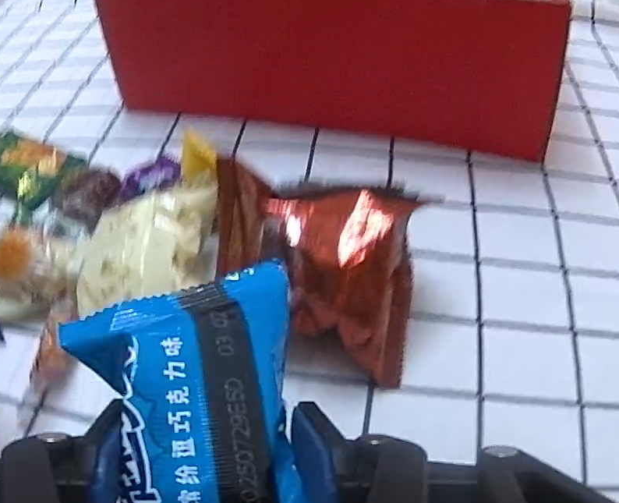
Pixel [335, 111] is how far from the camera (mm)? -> Around 345mm.
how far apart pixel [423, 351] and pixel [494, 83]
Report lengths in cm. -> Around 15.3cm.
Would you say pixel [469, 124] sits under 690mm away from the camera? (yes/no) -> Yes.
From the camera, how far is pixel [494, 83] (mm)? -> Around 301mm.
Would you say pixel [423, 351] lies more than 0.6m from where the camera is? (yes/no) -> No.
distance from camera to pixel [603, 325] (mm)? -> Around 256mm.
